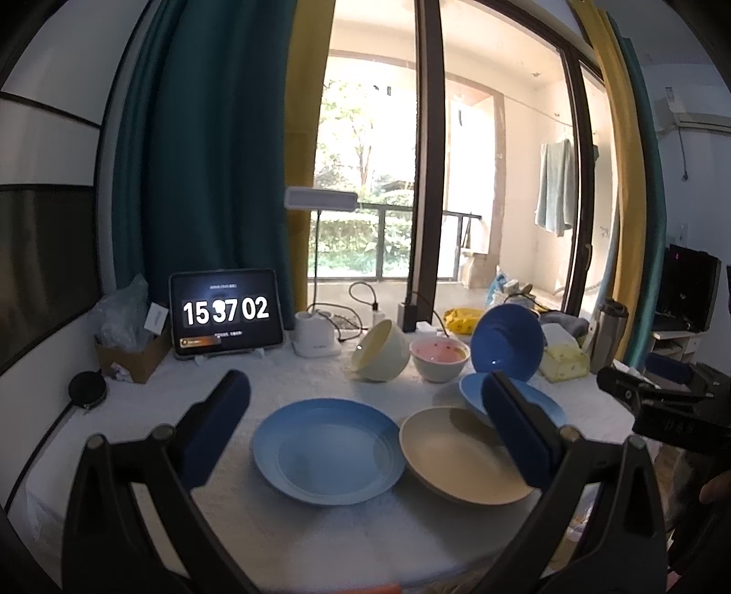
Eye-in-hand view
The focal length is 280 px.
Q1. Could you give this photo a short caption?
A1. Plates and bowls by a window

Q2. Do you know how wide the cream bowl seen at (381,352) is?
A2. Around 11 centimeters across.

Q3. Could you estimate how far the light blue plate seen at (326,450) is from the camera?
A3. About 33 centimeters.

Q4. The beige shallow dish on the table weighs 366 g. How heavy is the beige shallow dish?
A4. It weighs 366 g.

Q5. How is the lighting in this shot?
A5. Bright daylight comes from behind, washing out parts of the window while the room's edges stay darker.

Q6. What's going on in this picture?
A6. Dark gripper jaws reach over a white-covered table holding plates, bowls, a screen showing the time and a desk lamp, in front of a large window with teal and yellow curtains.

